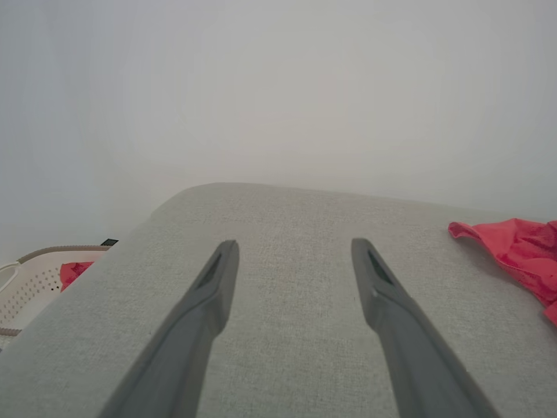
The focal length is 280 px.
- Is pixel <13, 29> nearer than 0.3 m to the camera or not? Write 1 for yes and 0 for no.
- 0
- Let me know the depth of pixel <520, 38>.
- Roughly 0.488 m.
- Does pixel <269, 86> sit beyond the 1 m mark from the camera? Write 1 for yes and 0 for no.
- 0
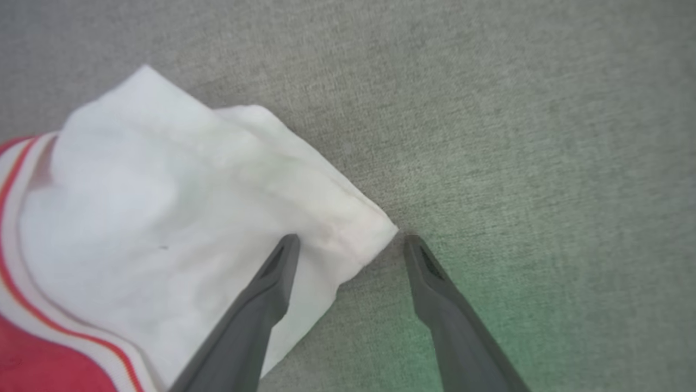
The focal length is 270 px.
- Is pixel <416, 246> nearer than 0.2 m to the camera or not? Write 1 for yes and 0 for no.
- 1
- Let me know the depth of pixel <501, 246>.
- Roughly 0.094 m.
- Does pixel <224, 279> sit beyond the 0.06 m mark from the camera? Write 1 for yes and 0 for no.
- 1
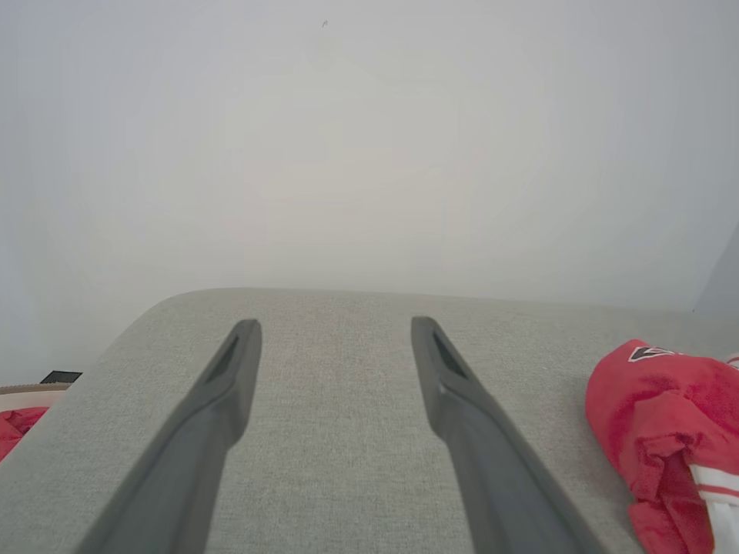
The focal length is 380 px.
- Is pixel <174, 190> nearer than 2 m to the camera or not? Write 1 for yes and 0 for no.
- 1
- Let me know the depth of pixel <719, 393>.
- Roughly 0.244 m.
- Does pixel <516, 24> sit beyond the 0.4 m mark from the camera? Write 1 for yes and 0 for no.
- 1
